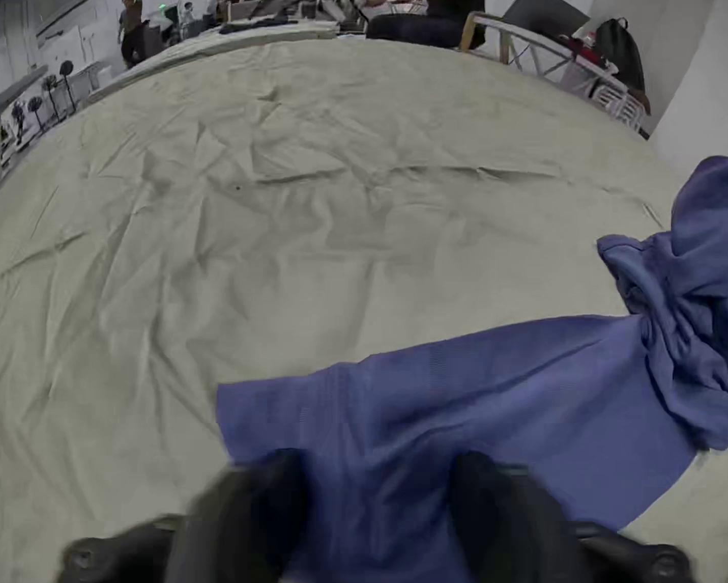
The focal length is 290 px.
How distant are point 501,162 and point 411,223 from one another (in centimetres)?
13.4

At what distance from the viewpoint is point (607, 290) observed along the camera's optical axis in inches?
5.96

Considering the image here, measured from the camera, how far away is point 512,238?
0.17 meters

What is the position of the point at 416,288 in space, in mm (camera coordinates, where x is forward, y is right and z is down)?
(137, 25, -2)

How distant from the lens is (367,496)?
0.10 metres

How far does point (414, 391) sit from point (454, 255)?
0.07 m

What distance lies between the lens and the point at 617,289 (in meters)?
0.15

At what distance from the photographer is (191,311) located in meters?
0.12

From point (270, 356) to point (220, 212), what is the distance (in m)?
0.10

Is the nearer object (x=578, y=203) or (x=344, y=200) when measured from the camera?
(x=344, y=200)

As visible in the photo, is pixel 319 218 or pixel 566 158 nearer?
pixel 319 218

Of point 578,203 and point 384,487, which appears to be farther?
point 578,203

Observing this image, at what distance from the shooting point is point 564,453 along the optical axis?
113mm

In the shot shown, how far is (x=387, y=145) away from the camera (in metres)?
0.21

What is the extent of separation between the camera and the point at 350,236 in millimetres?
153

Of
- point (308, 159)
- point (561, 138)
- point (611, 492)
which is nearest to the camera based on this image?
point (611, 492)

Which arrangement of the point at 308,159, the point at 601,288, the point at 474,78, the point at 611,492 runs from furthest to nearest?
the point at 474,78 → the point at 308,159 → the point at 601,288 → the point at 611,492

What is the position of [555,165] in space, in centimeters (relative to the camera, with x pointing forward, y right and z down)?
(24.4, 19.7, -14.0)

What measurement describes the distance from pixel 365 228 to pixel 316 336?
6.9 cm

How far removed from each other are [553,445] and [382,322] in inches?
4.47

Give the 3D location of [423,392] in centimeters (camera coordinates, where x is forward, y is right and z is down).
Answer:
(12.5, 2.7, 4.6)

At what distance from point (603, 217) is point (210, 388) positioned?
32.0 cm

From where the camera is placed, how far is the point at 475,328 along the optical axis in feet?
0.42
